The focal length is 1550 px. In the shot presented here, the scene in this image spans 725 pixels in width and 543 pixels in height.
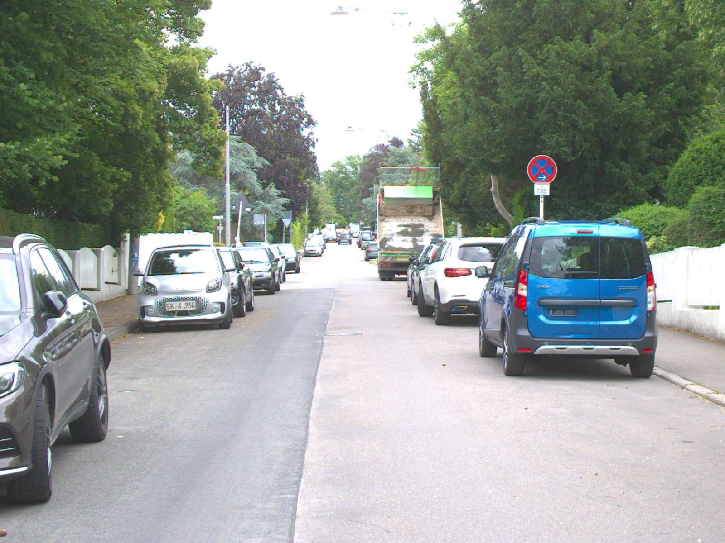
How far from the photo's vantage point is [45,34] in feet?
76.4

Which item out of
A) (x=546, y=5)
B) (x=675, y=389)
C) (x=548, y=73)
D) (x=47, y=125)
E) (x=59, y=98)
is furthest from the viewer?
(x=546, y=5)

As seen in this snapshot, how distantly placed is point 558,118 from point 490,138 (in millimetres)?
2397

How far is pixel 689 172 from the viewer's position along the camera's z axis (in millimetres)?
39634

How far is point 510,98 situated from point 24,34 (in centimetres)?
2202

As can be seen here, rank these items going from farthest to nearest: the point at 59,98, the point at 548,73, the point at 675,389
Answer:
the point at 548,73
the point at 59,98
the point at 675,389

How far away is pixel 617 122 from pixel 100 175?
14556 millimetres

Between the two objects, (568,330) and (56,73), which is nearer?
(568,330)

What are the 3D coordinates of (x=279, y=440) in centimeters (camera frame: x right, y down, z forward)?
(-65, 131, 1214)

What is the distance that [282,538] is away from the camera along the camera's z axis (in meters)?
8.14

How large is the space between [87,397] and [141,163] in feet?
90.6

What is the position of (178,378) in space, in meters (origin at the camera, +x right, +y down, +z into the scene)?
(-2.12, 1.23, 17.93)

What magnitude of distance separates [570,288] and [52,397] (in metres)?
9.02

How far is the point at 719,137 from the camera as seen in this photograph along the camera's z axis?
42.7 m

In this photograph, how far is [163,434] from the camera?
498 inches

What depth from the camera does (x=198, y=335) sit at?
2699 centimetres

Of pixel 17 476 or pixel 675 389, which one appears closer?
pixel 17 476

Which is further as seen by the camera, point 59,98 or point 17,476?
point 59,98

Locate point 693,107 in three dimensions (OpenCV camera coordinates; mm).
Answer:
(9428, -4651, 44145)

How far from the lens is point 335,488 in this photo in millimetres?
9793

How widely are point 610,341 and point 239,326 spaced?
472 inches

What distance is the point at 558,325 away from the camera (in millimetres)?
17212

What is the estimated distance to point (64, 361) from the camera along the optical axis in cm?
917
